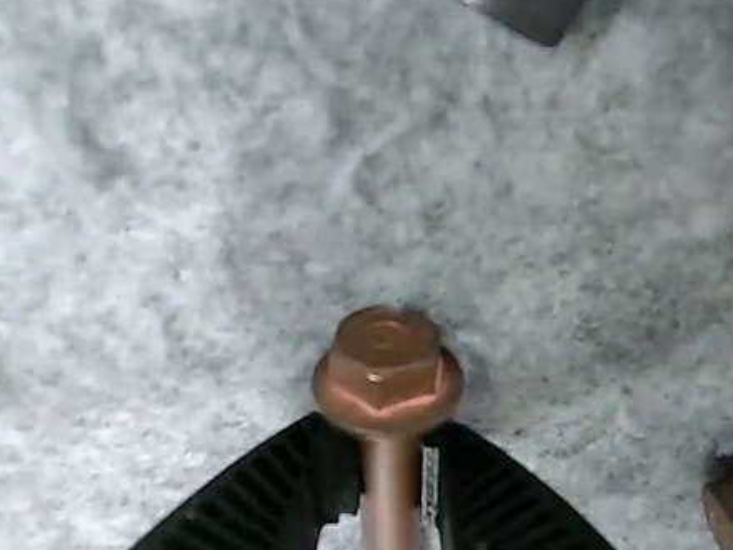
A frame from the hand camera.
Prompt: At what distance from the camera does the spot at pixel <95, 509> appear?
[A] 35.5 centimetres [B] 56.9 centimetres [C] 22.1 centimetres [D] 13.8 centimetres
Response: D

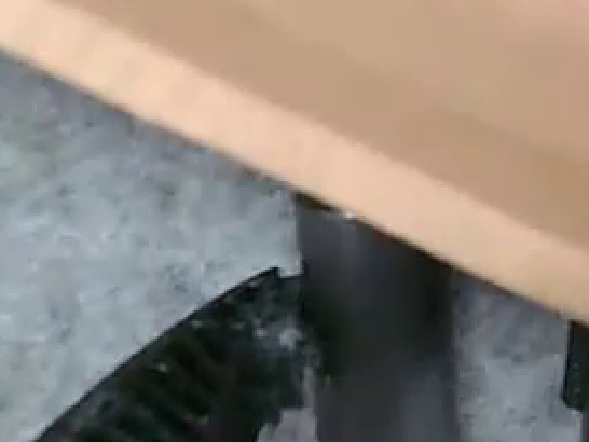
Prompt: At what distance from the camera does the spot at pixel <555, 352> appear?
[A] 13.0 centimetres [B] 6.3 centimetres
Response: A

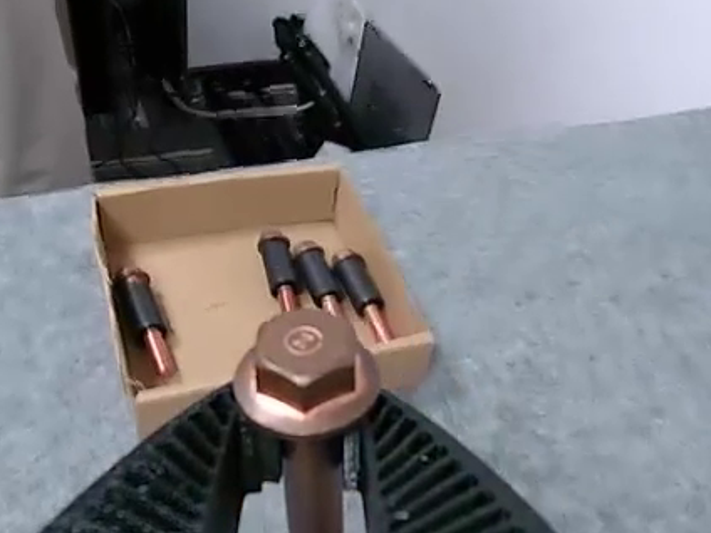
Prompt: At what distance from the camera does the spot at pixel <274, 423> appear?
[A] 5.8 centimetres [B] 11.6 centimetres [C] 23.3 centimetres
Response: B

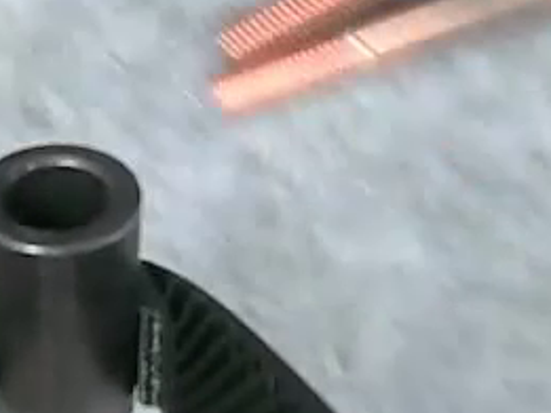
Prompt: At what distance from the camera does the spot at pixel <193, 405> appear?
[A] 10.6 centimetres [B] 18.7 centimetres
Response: A

